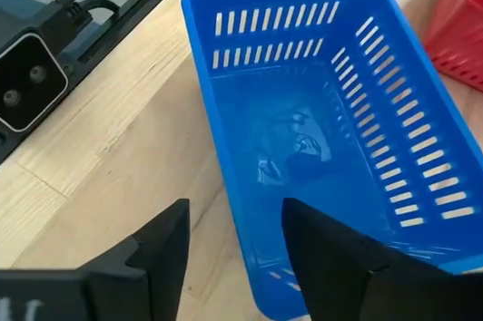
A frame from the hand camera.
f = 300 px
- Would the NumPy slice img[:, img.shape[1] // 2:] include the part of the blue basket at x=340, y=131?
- Yes
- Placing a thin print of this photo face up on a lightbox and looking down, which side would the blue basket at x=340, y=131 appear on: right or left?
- Right
